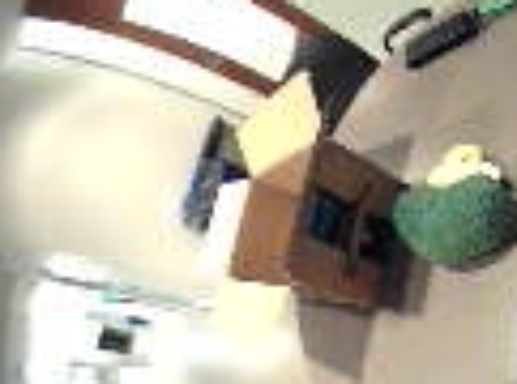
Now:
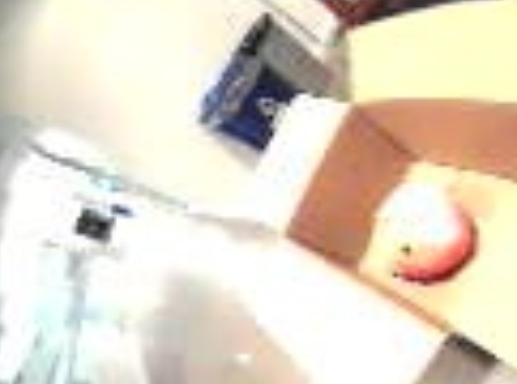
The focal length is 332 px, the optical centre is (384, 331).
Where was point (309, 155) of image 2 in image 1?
[235, 222]
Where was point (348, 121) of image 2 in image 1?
[253, 193]
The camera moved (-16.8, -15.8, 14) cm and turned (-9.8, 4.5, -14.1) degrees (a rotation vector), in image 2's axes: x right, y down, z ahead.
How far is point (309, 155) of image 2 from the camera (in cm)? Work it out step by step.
In image 1: (235, 222)
Lens distortion: too large to triangulate
Depth ≈ 39.1 cm
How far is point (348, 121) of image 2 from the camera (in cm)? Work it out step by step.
In image 1: (253, 193)
Lens distortion: too large to triangulate
Depth ≈ 37.6 cm
